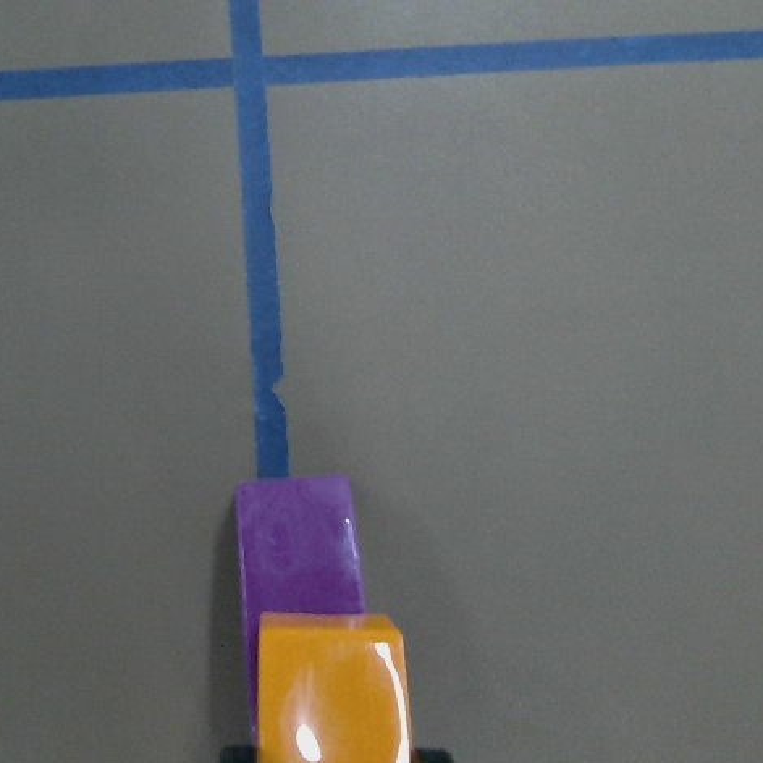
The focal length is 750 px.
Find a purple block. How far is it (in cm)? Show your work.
Pixel: (296, 524)
Endpoints: (242, 607), (365, 598)
Apparent size = sqrt((365 - 242)^2 + (607 - 598)^2) = 123 px
Physical size: about 3.3 cm
Distance from the camera = focal length * physical size / apparent size = 750 * 3.3 / 123 = 20.1 cm
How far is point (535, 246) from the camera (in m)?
0.235
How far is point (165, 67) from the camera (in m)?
0.241
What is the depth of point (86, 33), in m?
0.242
